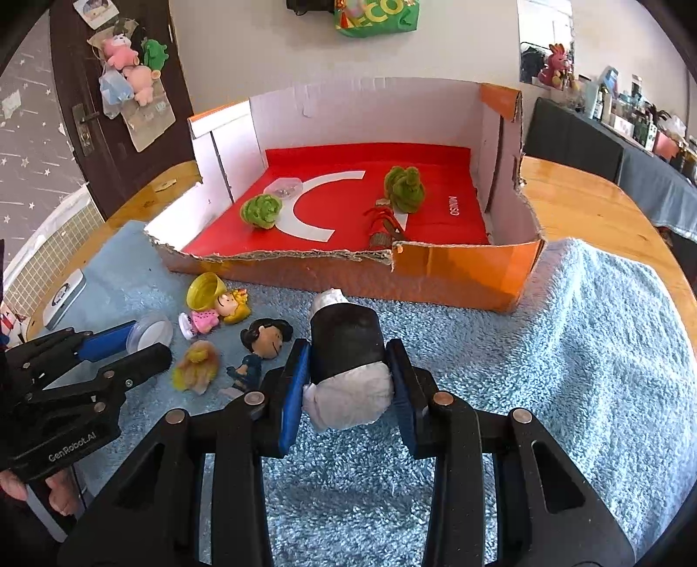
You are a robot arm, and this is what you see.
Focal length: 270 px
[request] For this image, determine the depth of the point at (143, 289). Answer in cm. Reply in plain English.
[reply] The range from the camera to the point at (143, 289) is 19.9 centimeters.
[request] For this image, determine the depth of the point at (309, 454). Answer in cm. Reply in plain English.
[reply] The point at (309, 454) lies at roughly 10.2 centimeters from the camera.
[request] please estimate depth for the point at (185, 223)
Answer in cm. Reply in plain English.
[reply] In this image, the depth of the point at (185, 223) is roughly 22.2 centimeters.
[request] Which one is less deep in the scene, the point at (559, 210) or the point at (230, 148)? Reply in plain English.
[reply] Checking the point at (559, 210) against the point at (230, 148), the one with less depth is the point at (559, 210).
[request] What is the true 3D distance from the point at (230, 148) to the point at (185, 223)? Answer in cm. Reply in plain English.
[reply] The distance of the point at (230, 148) from the point at (185, 223) is about 10.6 centimeters.
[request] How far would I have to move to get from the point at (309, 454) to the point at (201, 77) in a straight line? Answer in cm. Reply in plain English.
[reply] The point at (309, 454) and the point at (201, 77) are 174.3 centimeters apart.
